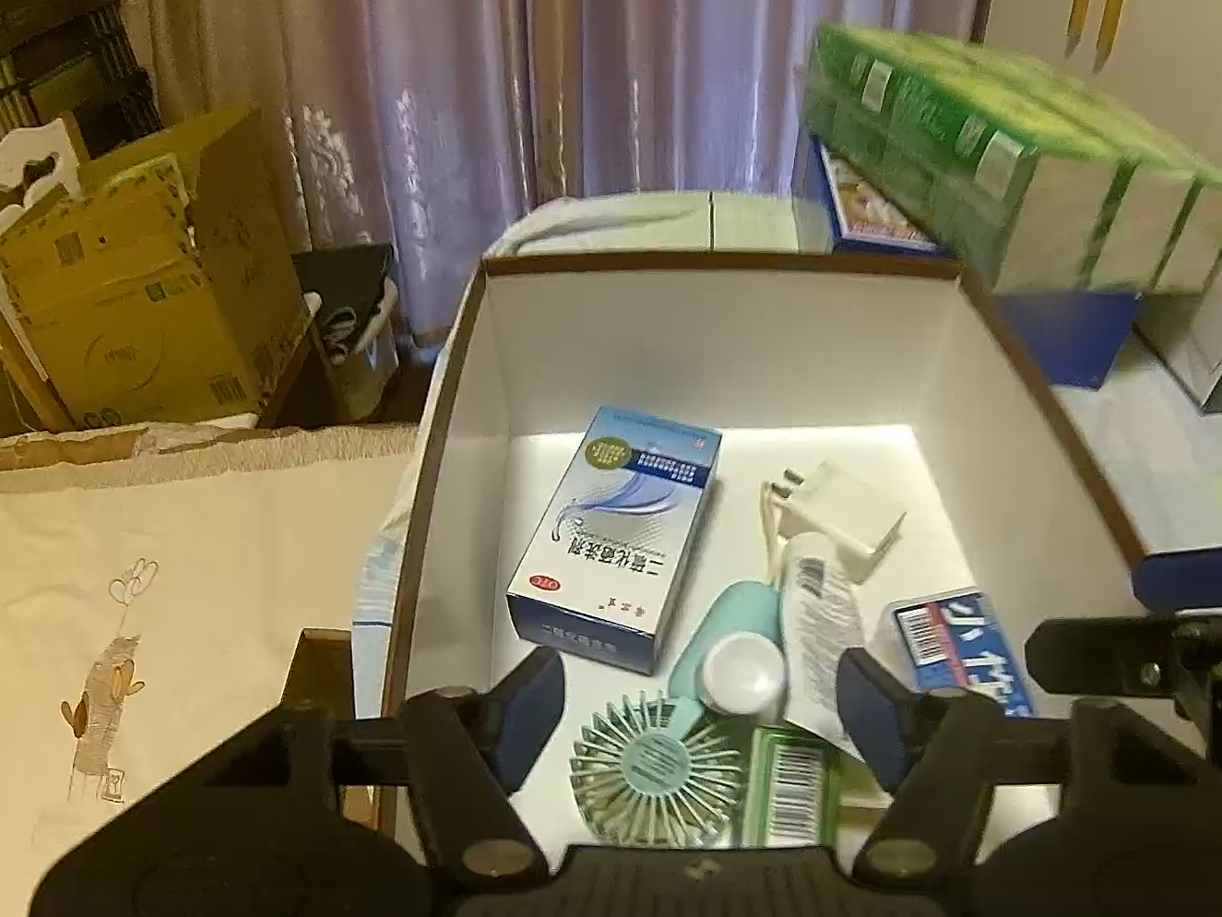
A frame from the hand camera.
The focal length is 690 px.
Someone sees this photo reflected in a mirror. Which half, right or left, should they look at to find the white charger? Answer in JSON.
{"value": "left"}
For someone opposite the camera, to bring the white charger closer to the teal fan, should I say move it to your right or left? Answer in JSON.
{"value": "right"}
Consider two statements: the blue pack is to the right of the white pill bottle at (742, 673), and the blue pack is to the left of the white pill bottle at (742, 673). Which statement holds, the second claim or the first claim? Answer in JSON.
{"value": "the first claim"}
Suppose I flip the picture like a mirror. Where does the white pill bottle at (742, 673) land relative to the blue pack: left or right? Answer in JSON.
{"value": "right"}
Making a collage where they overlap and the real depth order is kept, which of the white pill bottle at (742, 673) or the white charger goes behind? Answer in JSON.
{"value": "the white charger"}
